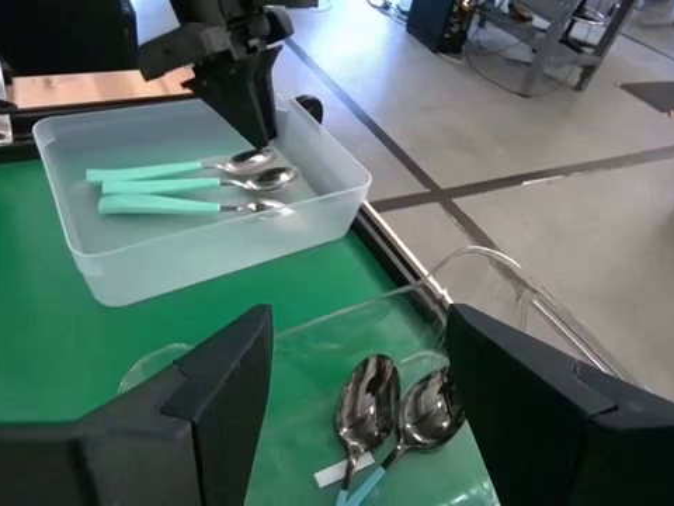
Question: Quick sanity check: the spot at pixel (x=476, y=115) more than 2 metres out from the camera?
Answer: yes

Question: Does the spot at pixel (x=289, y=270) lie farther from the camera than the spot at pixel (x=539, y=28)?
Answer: no

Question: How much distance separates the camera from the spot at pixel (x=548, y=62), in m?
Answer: ~2.93 metres

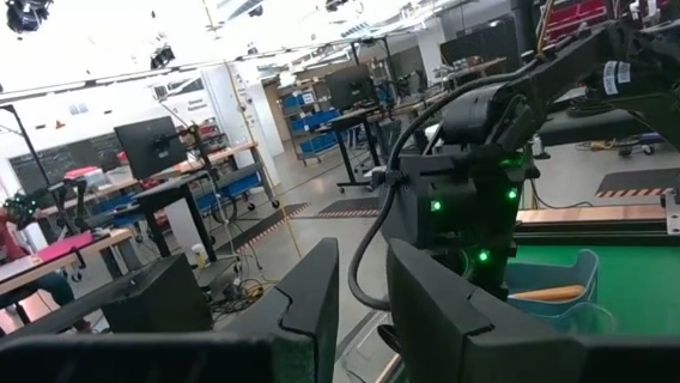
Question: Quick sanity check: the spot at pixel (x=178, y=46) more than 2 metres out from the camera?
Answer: yes

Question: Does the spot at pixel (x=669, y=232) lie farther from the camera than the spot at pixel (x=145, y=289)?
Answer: no

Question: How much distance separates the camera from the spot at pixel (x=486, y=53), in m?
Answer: ~5.58 metres

